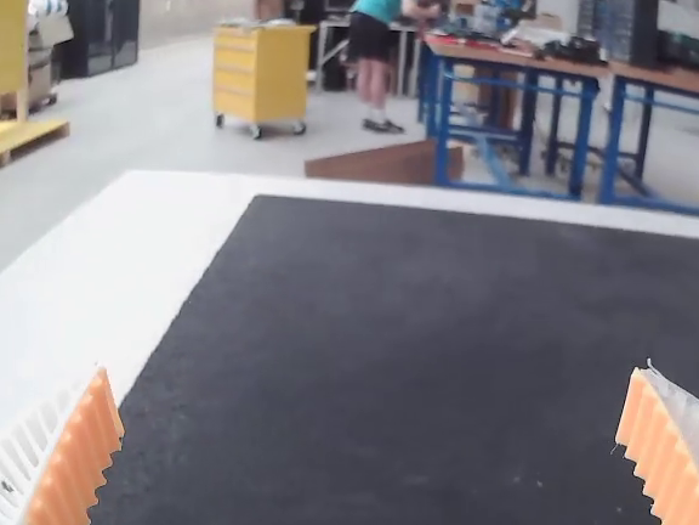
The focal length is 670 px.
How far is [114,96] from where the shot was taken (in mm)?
6314

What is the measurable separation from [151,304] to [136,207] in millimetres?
320

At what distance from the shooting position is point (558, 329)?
632mm

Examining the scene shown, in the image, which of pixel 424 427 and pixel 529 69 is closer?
pixel 424 427

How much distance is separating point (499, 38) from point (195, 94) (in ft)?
13.452

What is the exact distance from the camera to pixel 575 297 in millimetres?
711

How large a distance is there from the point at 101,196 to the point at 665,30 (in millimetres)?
2636

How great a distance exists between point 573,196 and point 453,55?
94.1 centimetres

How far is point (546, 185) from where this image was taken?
12.898ft

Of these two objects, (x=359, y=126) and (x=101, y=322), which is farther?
(x=359, y=126)

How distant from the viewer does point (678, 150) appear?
5451mm

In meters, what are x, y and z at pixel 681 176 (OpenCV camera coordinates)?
(2.486, -0.657, 4.461)

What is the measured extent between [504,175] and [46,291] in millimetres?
2968

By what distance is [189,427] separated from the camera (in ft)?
1.492

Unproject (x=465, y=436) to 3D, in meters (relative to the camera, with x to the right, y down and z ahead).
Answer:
(0.083, 0.126, 0.466)

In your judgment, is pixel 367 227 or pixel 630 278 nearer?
pixel 630 278

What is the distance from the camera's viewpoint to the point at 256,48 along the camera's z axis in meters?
4.275

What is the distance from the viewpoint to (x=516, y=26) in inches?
135.44

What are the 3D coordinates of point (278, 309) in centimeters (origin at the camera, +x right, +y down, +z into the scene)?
(-6.8, 4.5, 64.3)

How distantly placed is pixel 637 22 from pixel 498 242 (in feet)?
7.427

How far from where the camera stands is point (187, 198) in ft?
3.131

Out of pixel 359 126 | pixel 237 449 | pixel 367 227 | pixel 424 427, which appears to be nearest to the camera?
pixel 237 449

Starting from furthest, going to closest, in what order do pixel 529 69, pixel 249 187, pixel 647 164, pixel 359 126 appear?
1. pixel 359 126
2. pixel 647 164
3. pixel 529 69
4. pixel 249 187
